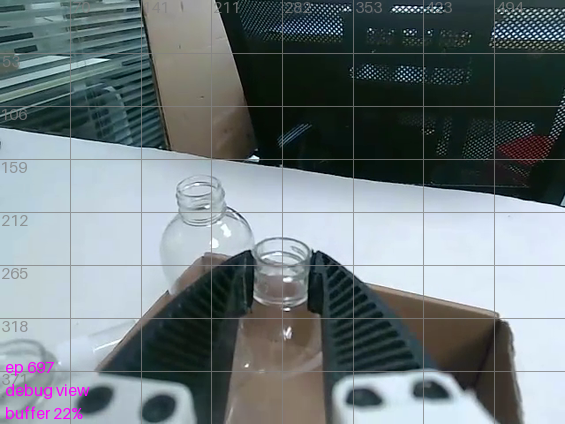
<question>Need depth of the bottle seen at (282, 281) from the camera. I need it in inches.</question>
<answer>5.3 inches from the camera.</answer>
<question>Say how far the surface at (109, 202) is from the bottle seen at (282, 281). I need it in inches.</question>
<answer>14.8 inches</answer>
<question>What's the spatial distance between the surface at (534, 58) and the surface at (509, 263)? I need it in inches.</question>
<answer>Somewhere around 12.9 inches.</answer>
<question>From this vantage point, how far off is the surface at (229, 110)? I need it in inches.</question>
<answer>Approximately 75.8 inches.</answer>
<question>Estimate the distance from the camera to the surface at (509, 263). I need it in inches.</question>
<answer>That's 13.2 inches.</answer>
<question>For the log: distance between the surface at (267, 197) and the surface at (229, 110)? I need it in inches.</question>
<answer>The distance is about 62.4 inches.</answer>
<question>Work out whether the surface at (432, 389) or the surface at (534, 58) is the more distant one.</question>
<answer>The surface at (534, 58), it's more distant.</answer>
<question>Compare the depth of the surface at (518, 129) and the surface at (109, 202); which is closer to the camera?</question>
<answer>It's the surface at (109, 202).</answer>
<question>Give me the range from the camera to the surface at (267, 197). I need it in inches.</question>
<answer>Maybe 17.2 inches.</answer>
